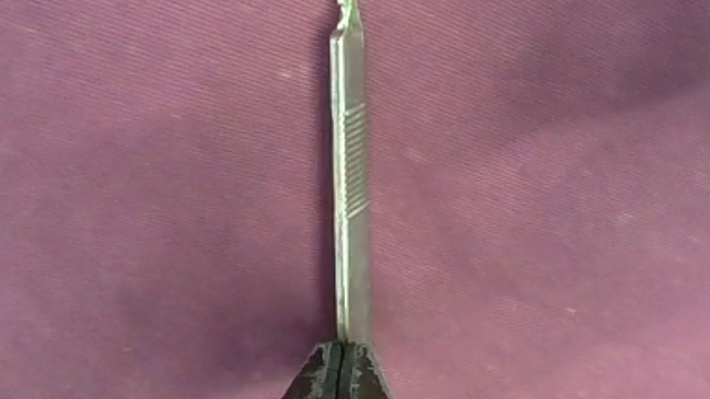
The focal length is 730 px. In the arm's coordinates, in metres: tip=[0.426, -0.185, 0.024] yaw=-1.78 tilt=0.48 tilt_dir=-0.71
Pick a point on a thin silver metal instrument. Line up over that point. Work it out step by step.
Thin silver metal instrument: pixel (347, 45)
Spot straight below the gripper: (342, 339)
Offset right in the picture ≈ 0.001 m
Offset up in the picture ≈ 0.062 m
Picture right, in the arm's axes = (cos(yaw), sin(yaw)) = (cos(-1.78), sin(-1.78)) = (-0.208, -0.978)
Picture up, in the arm's axes = (-sin(yaw), cos(yaw)) = (0.978, -0.208)
Move = offset right × picture right + offset up × picture up = 0.001 × (-0.208, -0.978) + 0.062 × (0.978, -0.208) = (0.060, -0.014) m
Goal = tip + move = (0.426, -0.185) + (0.060, -0.014) = (0.486, -0.199) m
Distance to move = √(0.060² + (-0.014)²) = 0.062 m
Lined up before the move (within 0.02 m)? 0.062 ≥ 0.02, so no
